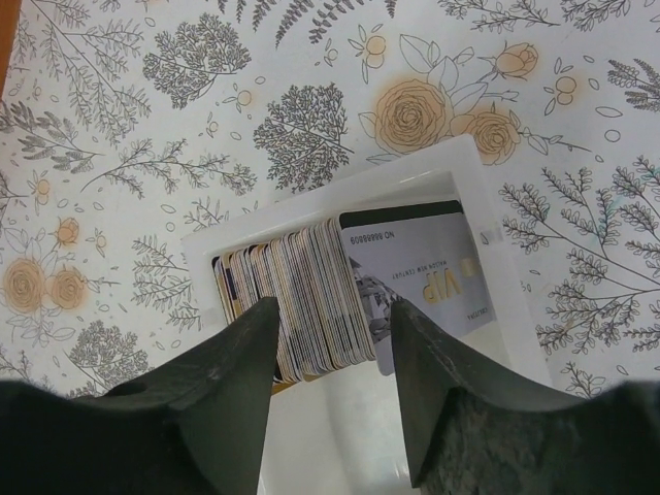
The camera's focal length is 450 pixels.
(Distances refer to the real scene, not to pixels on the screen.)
Going straight from the spot at 120,310 to the spot at 363,42 covers 0.221 meters.
The range from the camera to the spot at 216,199 is 0.268 meters.
The spot at 513,294 has a depth from the camera of 0.196 meters.
Between the spot at 120,310 and the spot at 464,151, the one lying at greater depth is the spot at 120,310.
The distance between the camera and the spot at 363,42 comes out to 0.240 meters.
The real-world distance between the spot at 261,114 and the spot at 216,199 is approximately 0.056 meters.
The spot at 261,114 lies at roughly 0.259 meters from the camera.
